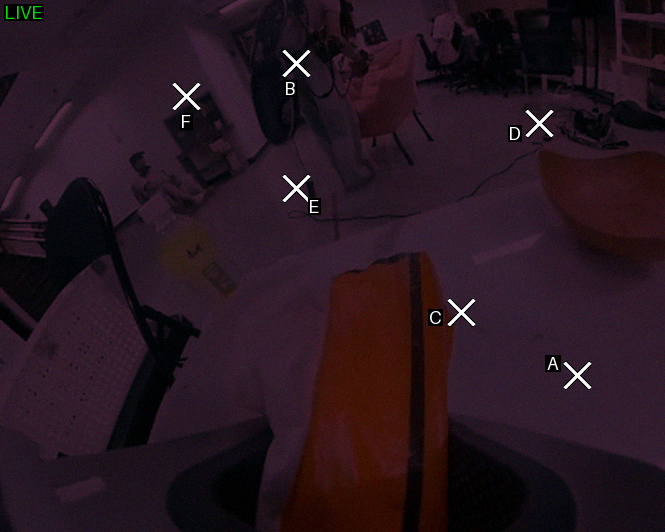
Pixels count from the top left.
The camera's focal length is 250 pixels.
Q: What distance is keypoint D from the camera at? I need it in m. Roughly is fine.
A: 1.5
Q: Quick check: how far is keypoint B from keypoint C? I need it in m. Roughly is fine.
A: 1.5
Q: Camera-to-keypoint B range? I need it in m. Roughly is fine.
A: 1.1
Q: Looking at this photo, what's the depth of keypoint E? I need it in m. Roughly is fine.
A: 2.1
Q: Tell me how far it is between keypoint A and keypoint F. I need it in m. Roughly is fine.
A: 4.6
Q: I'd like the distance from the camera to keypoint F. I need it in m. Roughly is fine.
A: 3.2
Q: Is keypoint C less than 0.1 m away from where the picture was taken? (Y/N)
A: N
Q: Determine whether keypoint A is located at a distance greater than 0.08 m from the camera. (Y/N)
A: Y
